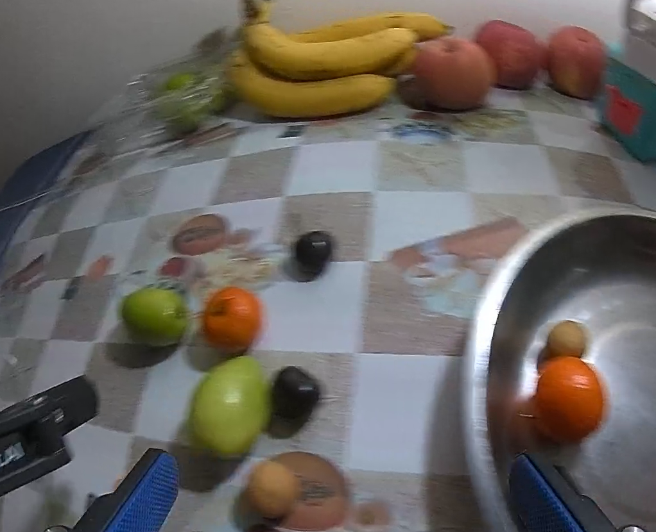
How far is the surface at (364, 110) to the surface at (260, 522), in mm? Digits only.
344

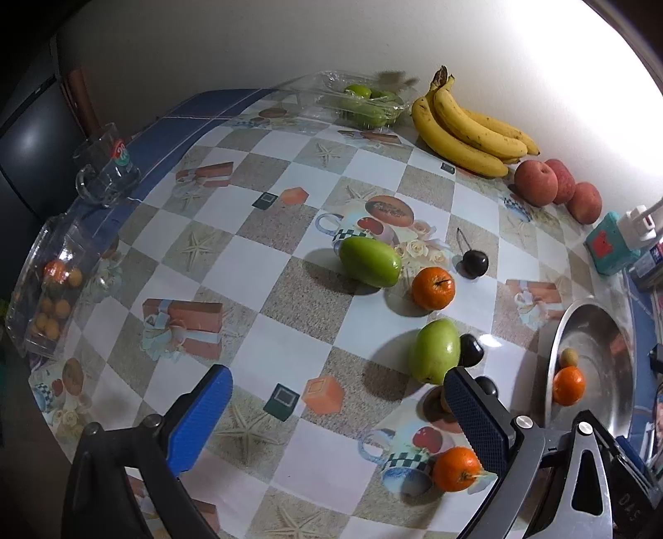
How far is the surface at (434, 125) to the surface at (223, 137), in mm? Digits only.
315

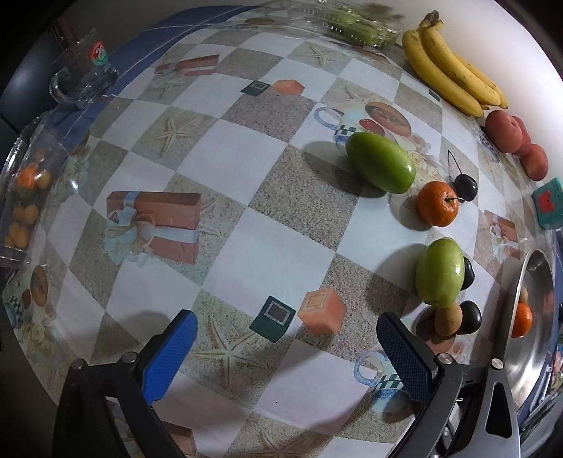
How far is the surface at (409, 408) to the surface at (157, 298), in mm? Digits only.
214

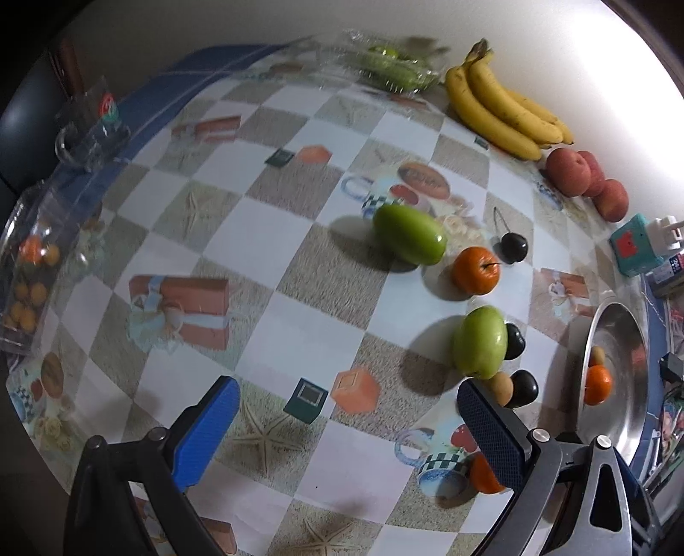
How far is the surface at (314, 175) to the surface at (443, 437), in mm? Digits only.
230

